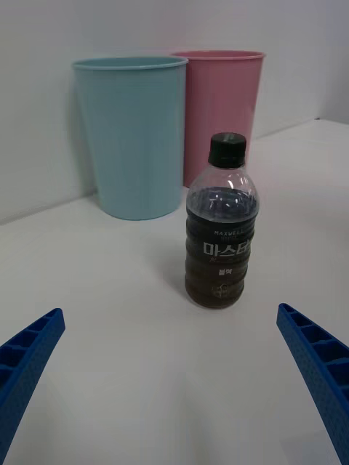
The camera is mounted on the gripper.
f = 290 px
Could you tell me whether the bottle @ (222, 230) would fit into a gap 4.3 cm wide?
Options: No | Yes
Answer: No
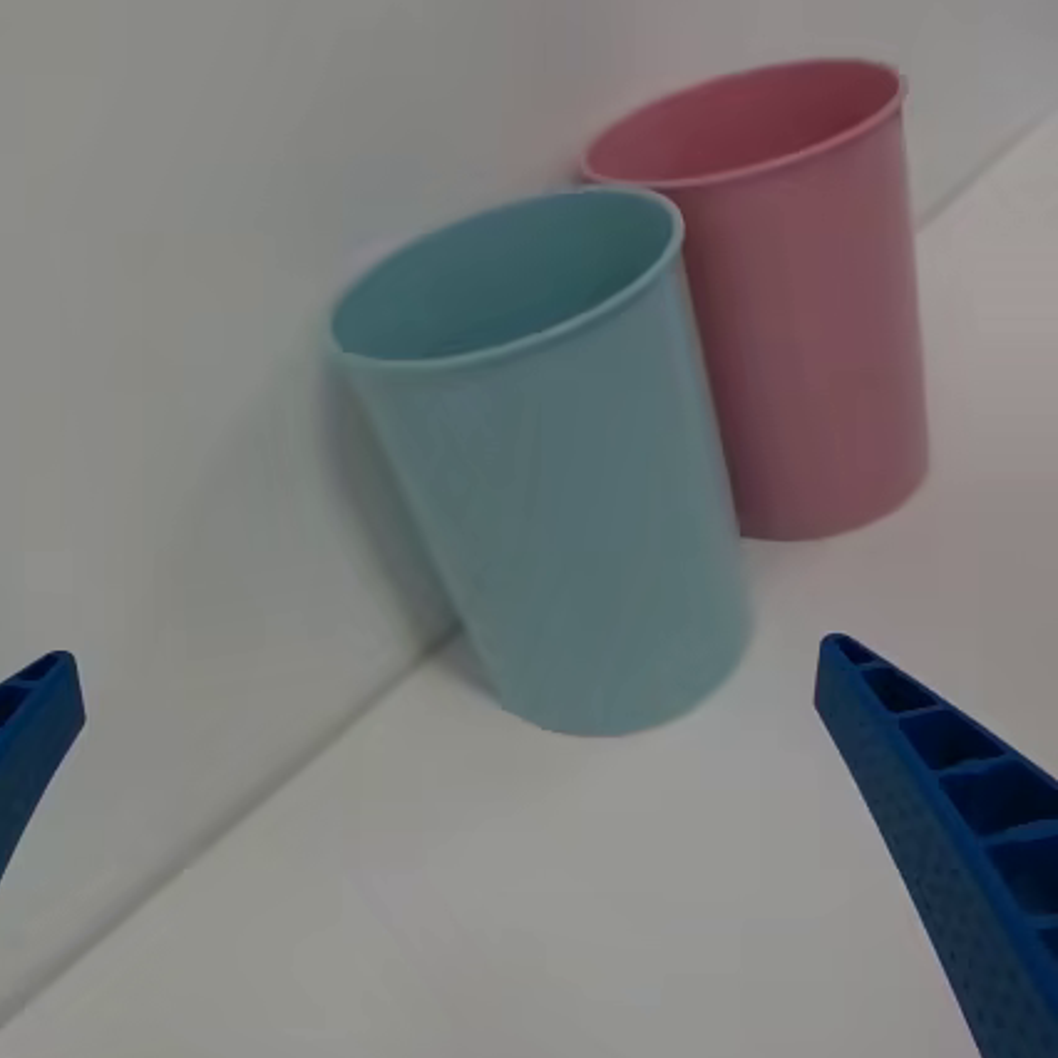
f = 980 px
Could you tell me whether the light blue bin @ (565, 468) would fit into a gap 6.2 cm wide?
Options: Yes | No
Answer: No
